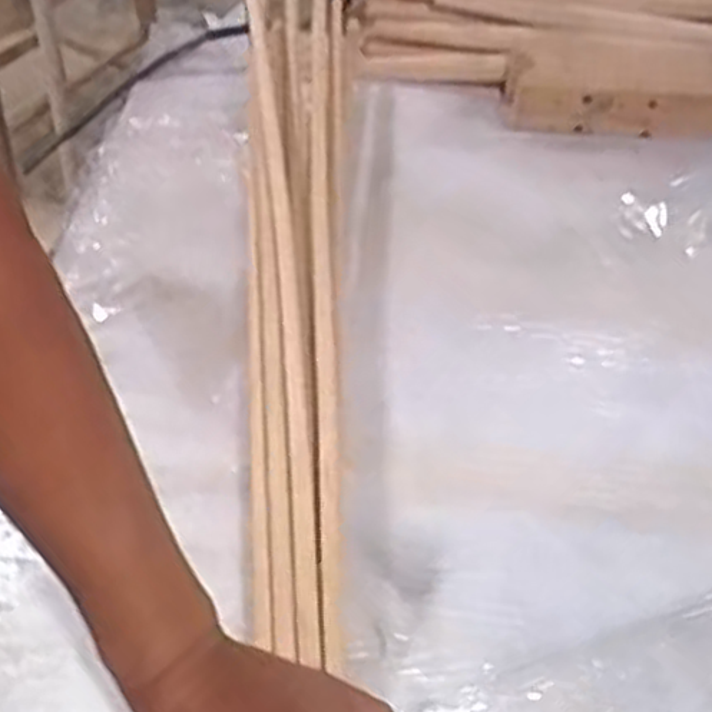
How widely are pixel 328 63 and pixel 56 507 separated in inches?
23.65

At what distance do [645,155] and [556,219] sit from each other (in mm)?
120

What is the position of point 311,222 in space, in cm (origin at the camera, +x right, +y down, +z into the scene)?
(-3.5, -9.9, 78.1)

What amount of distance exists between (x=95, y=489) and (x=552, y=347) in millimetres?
415

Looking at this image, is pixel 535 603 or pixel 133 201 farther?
pixel 133 201

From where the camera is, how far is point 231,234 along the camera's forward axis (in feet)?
2.78

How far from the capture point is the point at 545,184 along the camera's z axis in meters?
0.94

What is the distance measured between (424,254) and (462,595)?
1.012 ft

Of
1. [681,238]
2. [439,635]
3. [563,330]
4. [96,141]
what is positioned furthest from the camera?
[96,141]

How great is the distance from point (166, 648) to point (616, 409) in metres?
0.40

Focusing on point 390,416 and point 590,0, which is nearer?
point 390,416

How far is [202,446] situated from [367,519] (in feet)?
0.42

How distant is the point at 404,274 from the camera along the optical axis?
79.7 centimetres

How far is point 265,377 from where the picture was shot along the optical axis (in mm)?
679

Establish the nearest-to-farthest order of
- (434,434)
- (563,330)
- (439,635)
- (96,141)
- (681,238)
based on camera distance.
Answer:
(439,635)
(434,434)
(563,330)
(681,238)
(96,141)

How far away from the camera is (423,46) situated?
41.91 inches

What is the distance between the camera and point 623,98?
98.0 cm

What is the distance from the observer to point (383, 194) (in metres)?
0.87

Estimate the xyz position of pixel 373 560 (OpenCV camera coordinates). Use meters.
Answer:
(0.011, 0.130, 0.631)

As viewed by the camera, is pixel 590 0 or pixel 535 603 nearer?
pixel 535 603

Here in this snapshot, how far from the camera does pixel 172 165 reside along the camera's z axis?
91.9cm

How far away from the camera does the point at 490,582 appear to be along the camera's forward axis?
2.054ft

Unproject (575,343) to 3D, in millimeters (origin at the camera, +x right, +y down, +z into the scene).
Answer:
(163, -8, 775)
